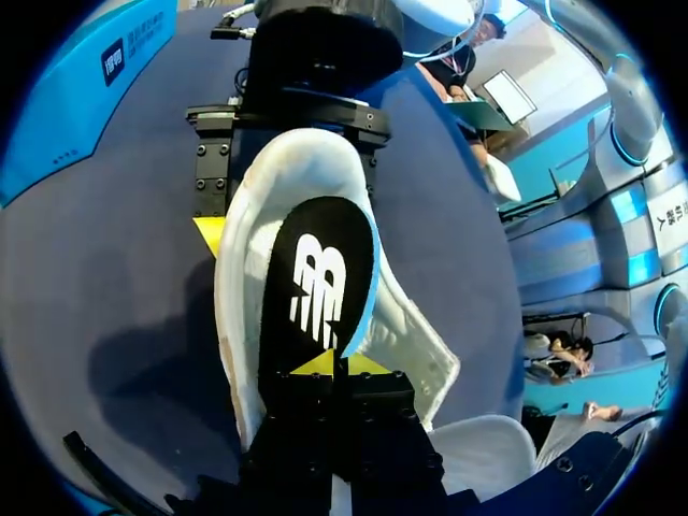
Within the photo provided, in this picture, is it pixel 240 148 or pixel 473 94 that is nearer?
pixel 240 148

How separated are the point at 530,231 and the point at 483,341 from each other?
532 millimetres

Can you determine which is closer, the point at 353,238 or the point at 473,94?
the point at 353,238

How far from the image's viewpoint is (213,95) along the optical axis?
184 mm

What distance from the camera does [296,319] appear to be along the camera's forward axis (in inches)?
3.96

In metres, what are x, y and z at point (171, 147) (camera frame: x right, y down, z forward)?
(-0.168, -0.113, 0.155)

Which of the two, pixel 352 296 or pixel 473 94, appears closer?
pixel 352 296

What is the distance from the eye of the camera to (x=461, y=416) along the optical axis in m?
0.220

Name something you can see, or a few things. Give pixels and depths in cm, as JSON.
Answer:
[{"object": "black insole", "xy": [317, 280], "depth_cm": 10.1}]

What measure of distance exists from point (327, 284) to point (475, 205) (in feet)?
1.139

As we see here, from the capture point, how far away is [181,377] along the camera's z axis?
123mm

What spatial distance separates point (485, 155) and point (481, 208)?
0.933 m

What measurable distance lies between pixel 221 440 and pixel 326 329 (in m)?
0.143

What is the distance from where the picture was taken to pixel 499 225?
0.361 m

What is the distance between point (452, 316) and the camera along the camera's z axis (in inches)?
9.67

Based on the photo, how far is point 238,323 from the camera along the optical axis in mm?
82

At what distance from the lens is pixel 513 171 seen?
168.3 cm

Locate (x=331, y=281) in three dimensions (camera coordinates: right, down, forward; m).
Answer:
(-0.005, 0.008, 0.102)
